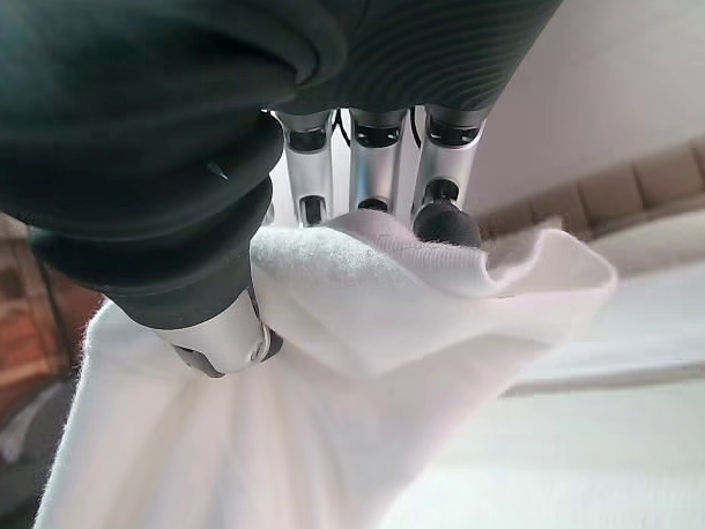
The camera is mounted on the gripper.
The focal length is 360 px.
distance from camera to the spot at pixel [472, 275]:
7.5 cm
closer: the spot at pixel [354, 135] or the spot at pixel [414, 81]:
the spot at pixel [414, 81]
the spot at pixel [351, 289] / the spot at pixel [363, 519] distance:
6.6 cm
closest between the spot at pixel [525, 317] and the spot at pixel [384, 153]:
the spot at pixel [525, 317]
